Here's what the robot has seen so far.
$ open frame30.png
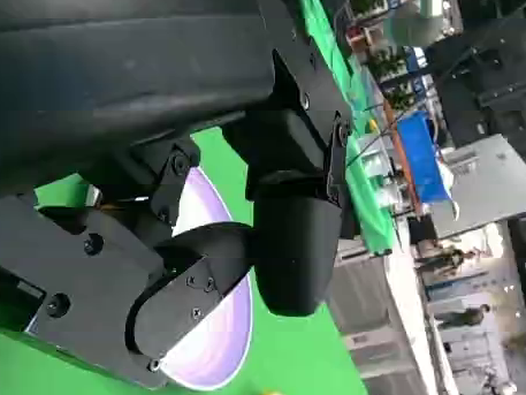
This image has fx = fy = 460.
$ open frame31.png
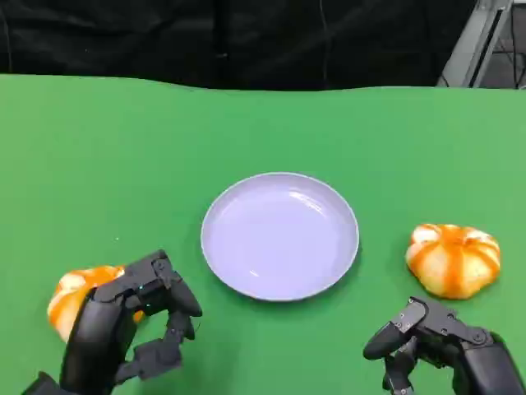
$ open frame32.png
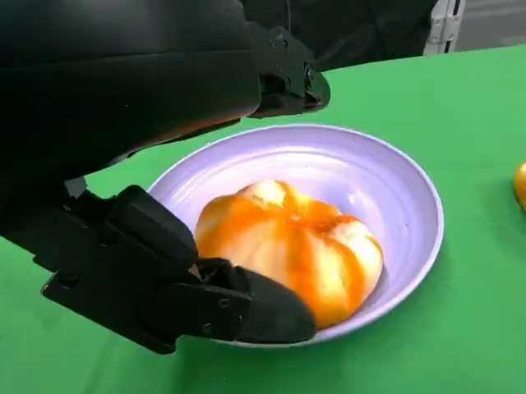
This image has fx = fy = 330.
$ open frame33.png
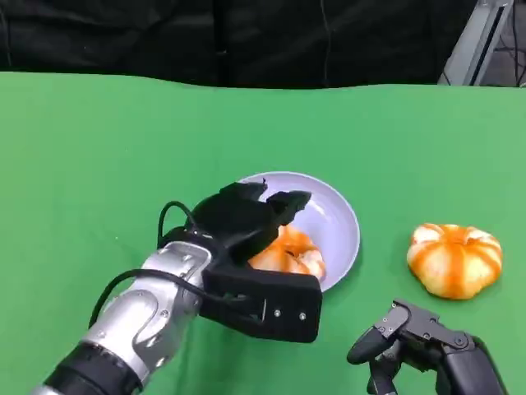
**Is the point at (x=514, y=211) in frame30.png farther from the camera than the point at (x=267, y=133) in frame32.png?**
Yes.

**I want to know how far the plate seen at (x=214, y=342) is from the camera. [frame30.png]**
1.3 feet.

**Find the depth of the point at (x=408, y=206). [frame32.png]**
0.7 feet.

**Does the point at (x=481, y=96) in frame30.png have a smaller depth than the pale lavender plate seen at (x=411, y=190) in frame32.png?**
No.

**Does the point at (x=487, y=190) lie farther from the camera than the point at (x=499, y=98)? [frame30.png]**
No.

